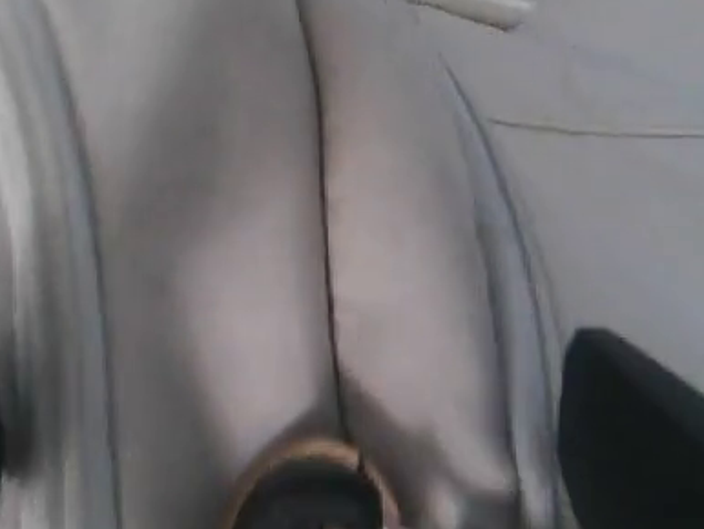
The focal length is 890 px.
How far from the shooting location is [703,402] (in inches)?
3.99

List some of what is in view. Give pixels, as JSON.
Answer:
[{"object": "brass-coloured ring", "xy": [305, 517]}]

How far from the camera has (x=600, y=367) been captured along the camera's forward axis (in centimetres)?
11.1

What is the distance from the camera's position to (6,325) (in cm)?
11.8

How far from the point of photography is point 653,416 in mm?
99

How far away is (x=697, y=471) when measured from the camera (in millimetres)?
92
